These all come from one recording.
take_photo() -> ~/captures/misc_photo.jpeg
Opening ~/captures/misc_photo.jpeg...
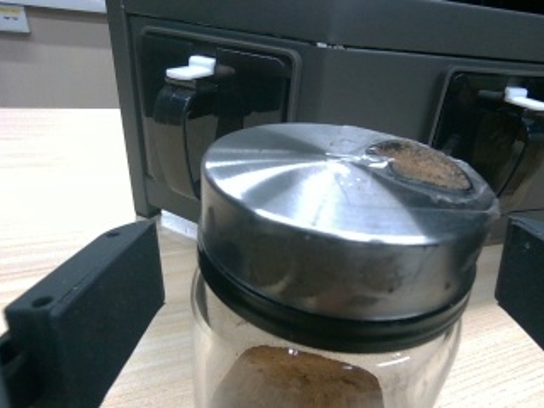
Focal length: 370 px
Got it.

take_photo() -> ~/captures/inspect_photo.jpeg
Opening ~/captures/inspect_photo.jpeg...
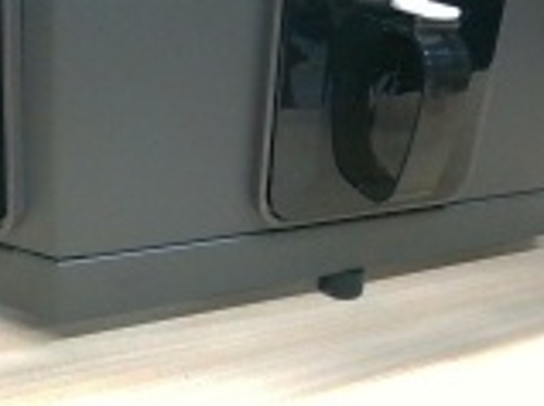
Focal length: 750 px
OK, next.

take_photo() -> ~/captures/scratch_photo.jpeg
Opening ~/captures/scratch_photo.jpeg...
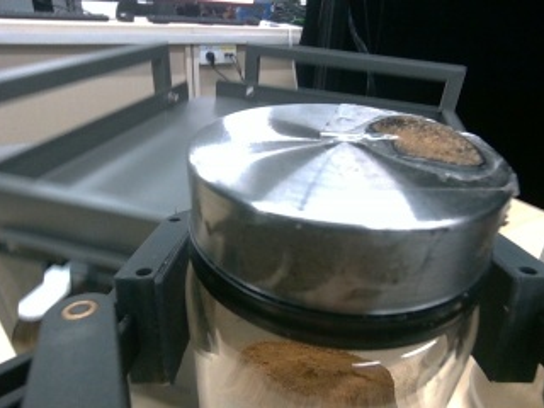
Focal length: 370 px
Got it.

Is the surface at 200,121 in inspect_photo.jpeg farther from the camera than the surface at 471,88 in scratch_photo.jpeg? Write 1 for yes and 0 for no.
0
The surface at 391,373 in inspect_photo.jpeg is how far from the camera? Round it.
0.2 metres
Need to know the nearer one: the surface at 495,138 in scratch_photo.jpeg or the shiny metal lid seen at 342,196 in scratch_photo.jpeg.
the shiny metal lid seen at 342,196 in scratch_photo.jpeg
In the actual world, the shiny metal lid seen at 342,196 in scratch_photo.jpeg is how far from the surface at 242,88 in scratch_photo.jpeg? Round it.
0.4 metres
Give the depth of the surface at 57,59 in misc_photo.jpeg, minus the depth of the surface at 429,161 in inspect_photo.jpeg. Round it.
1.3 metres
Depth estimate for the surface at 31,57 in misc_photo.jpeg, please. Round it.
1.5 metres
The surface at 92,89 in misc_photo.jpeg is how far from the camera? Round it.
1.6 metres
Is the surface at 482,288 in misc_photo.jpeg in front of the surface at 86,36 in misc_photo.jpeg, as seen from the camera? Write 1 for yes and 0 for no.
1
